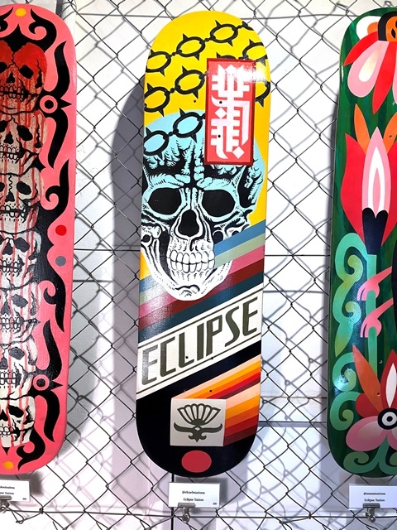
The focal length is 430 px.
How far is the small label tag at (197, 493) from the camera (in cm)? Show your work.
Edge pixels: (168, 495), (220, 495)
True size ≈ 9.1 cm
Size in the image = 220 - 168 = 52 px
Depth = focal length * true size / size in the image = 430 * 9.1 / 52 = 75.2 cm
